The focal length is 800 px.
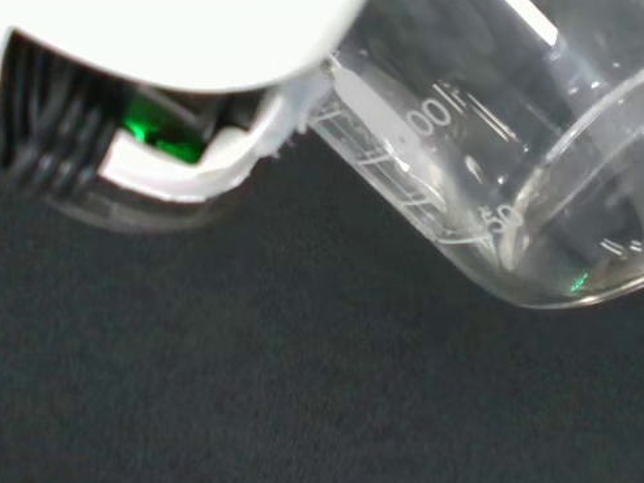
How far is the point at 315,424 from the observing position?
262mm

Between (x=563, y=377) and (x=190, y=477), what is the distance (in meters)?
0.127

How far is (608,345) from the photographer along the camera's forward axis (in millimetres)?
262

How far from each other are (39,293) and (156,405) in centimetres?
5.1

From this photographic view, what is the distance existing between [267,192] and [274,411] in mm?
72

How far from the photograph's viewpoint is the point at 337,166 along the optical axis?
257mm

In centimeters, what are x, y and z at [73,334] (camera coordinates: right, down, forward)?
(-7.9, 3.0, 25.9)

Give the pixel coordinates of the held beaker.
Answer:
(549, 155)

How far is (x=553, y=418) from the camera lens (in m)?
0.263

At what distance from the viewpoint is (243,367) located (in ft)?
0.853

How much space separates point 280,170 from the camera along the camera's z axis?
257 mm

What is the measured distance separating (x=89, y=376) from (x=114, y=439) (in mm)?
22

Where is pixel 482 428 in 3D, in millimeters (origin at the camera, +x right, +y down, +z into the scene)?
(53, 62, 263)

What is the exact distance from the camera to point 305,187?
25.7 cm

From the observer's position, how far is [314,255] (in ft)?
0.848
